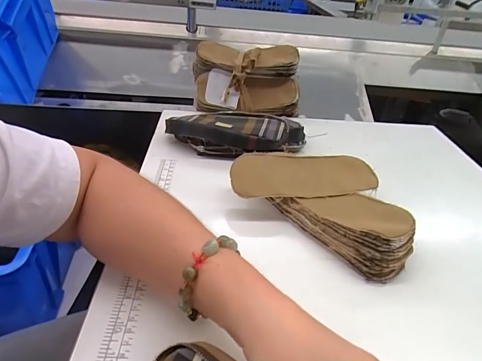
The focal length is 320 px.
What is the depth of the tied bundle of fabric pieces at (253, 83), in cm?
62.3
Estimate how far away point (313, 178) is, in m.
0.40
